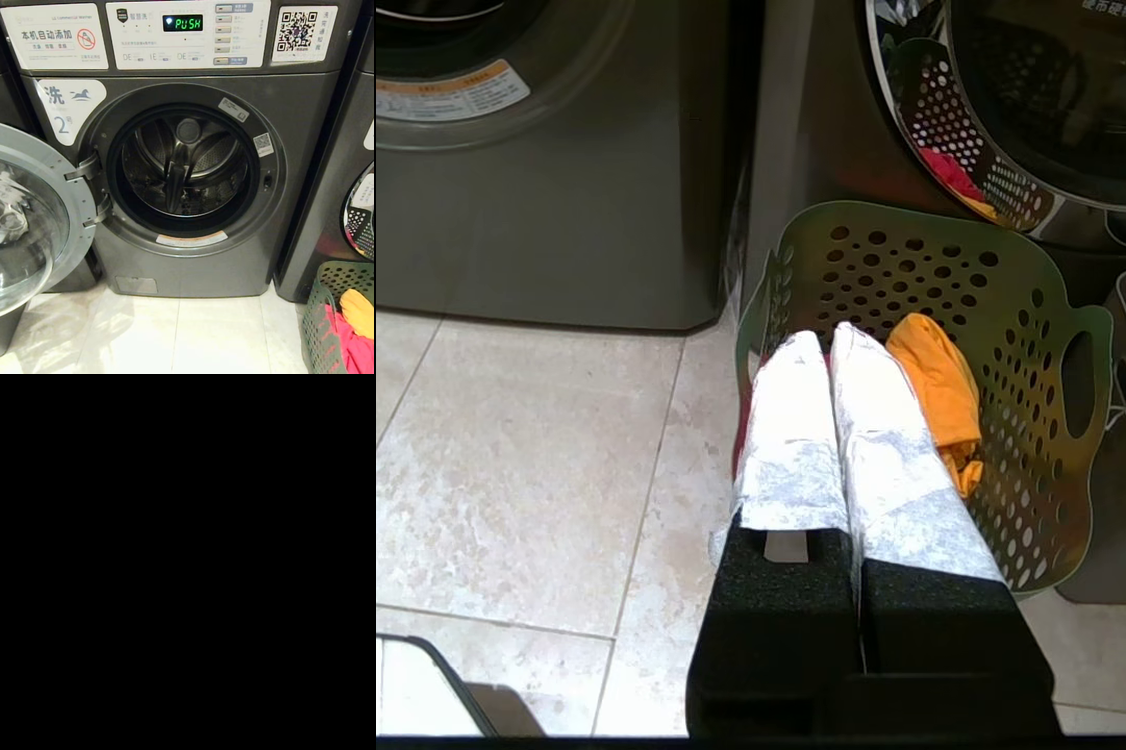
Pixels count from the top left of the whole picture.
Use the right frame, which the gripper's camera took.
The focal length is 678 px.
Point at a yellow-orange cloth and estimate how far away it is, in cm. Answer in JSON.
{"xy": [935, 384], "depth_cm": 73.4}
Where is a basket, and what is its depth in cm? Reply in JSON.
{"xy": [1018, 313], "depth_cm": 69.9}
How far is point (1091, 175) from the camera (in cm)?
63.2
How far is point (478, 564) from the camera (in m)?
0.750
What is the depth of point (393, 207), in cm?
74.4
